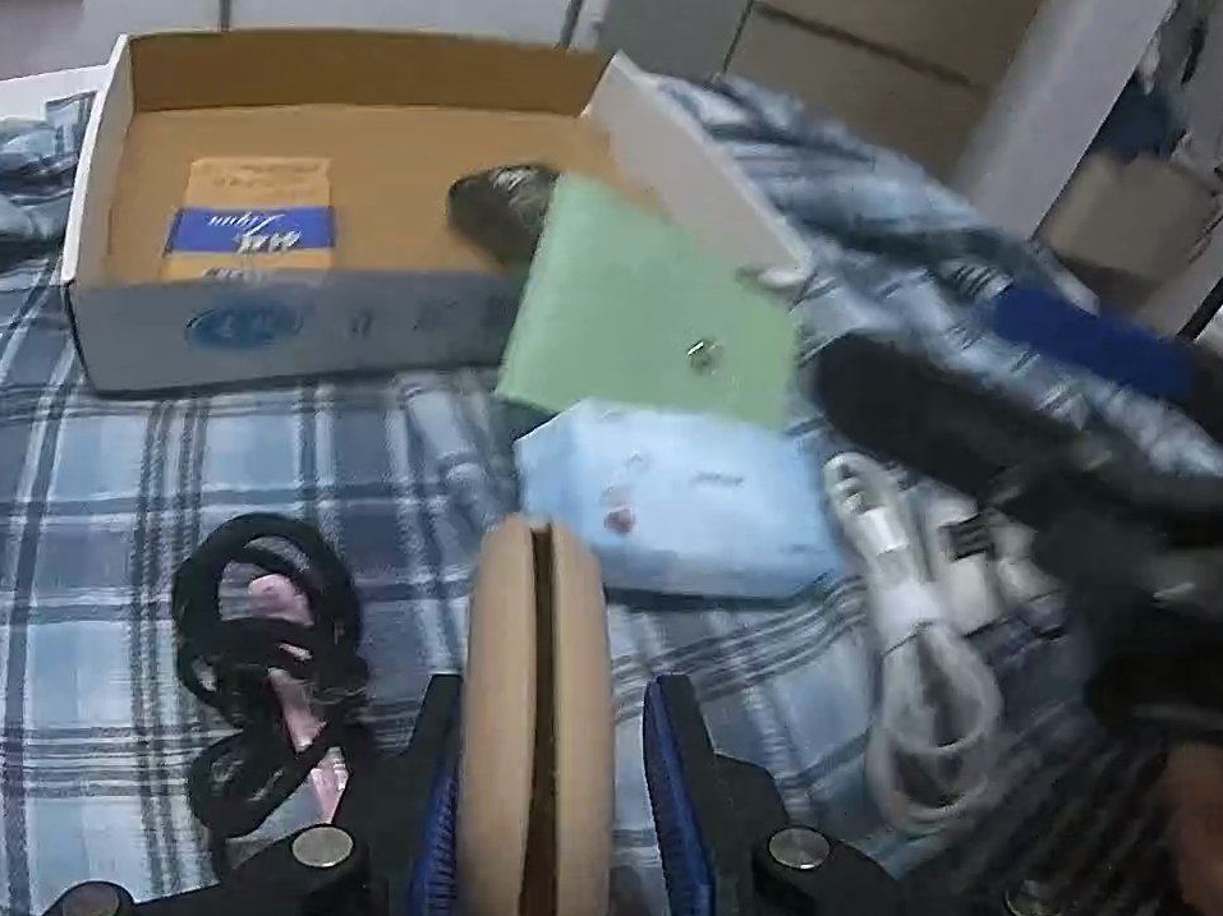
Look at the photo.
Query: How wide does the hand have to open to take the light blue tissue pack seen at (684, 501)?
Result: 47 mm
Query: please estimate depth for the light blue tissue pack seen at (684, 501)
Result: 187 mm
